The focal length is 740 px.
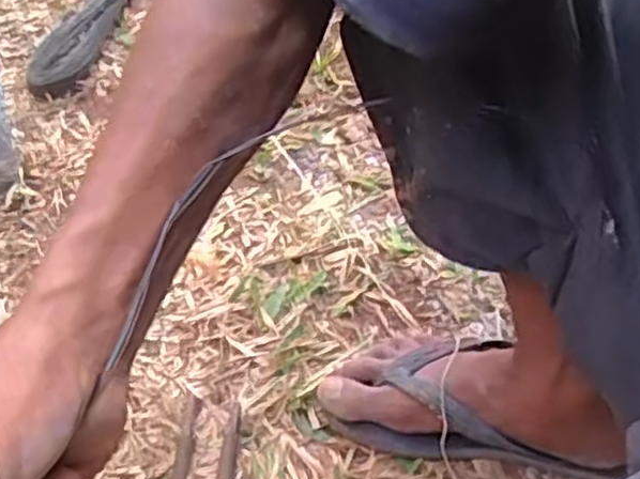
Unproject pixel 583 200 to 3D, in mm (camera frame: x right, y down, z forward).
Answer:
(131, -18, 424)

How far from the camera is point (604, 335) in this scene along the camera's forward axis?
0.435 meters

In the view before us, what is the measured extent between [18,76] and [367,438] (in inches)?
24.02

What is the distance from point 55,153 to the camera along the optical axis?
0.777m

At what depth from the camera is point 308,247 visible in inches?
28.46

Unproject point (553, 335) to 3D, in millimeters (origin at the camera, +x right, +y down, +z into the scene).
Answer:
(145, 63, 516)

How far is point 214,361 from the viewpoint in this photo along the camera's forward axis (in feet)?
2.012

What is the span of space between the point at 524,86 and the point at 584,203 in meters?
0.069

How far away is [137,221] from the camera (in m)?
0.281

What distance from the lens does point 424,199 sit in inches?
18.05

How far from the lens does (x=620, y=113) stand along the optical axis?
409mm

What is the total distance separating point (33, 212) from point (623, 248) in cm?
52.5

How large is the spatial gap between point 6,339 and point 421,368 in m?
0.399

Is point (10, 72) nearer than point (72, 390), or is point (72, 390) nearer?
point (72, 390)

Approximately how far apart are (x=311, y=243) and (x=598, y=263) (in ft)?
1.090

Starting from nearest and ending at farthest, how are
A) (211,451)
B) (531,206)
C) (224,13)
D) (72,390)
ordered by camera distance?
(72,390)
(224,13)
(531,206)
(211,451)

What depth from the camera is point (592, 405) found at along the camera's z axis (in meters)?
0.524

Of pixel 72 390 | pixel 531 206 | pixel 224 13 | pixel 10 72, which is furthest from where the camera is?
pixel 10 72

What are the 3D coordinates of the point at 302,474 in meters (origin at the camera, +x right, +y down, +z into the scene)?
(-0.014, 0.174, 0.548)

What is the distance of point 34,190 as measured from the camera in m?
0.724

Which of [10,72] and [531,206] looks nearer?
[531,206]

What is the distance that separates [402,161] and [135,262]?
0.222 metres
